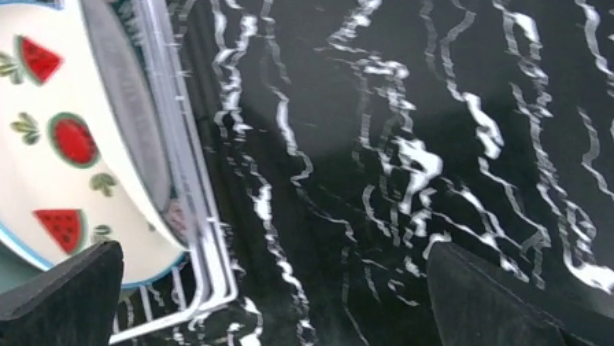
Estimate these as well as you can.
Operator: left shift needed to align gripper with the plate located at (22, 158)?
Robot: yes
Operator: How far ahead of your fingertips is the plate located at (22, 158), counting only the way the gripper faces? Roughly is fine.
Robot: Around 14 centimetres forward.
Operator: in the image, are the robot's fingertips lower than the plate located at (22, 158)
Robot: Yes.
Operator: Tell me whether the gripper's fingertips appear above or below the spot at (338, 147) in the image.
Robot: In the image, the gripper's fingertips are below the spot at (338, 147).
